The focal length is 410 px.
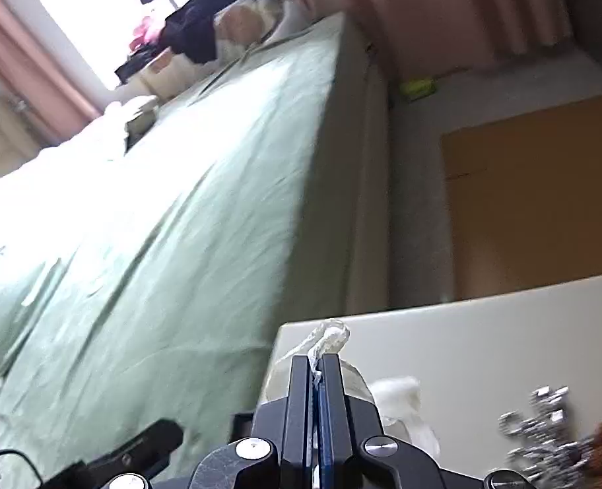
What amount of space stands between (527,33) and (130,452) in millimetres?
1643

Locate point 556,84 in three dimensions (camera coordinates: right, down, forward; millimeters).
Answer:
(860, -555, 1110)

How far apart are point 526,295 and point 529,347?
0.149ft

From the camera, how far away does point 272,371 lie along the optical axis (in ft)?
1.19

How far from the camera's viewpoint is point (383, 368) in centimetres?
30.6

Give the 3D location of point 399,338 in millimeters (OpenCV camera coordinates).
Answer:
(80, 76, 317)

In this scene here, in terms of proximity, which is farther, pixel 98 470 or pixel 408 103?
pixel 408 103

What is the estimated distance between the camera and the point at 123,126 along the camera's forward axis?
1486 millimetres

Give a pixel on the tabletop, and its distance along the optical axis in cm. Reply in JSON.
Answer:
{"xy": [601, 312], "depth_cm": 23.2}

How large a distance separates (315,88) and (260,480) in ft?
2.85

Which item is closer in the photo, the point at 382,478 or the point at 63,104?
the point at 382,478

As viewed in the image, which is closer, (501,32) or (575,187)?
(575,187)

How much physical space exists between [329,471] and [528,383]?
22.5 centimetres

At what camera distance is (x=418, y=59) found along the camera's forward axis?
141.1 centimetres

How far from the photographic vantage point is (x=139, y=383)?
17.57 inches

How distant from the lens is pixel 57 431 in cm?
46.9

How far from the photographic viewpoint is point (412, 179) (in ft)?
3.83

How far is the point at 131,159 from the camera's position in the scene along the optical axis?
1330 mm
